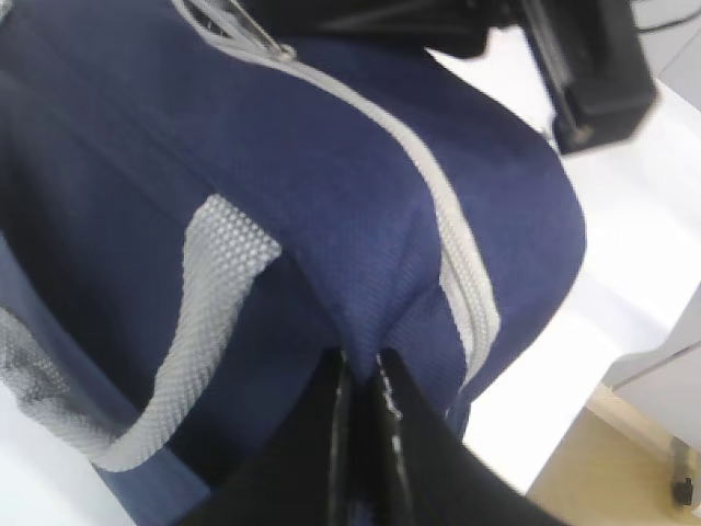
nearer of the point at (671,386) and the point at (370,404): The point at (370,404)
closer: the point at (576,175) or the point at (676,329): The point at (576,175)
camera-to-point at (539,467) distance: 34.8 cm
farther from lens, the point at (67,456) or the point at (691,399): The point at (691,399)
true distance the point at (691,399) to the point at (676,329): 21.7 cm
